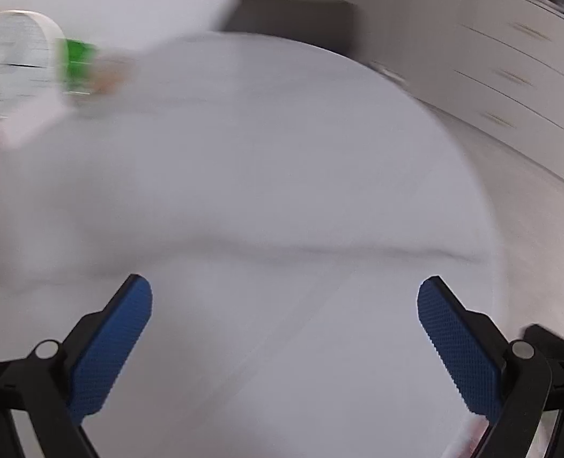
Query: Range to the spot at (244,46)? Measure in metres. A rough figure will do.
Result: 0.77 metres, roughly.
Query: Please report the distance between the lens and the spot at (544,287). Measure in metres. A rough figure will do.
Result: The camera is 1.12 metres from the spot at (544,287).
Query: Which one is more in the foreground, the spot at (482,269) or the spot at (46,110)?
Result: The spot at (482,269) is nearer.
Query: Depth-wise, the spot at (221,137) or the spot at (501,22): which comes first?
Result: The spot at (221,137) is closer.
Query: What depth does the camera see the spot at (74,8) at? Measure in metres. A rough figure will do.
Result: Roughly 0.54 metres.
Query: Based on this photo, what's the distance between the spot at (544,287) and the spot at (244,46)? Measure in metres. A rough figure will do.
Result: Looks like 1.53 metres.
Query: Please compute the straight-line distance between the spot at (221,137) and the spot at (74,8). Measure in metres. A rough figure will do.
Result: Close to 0.54 metres.
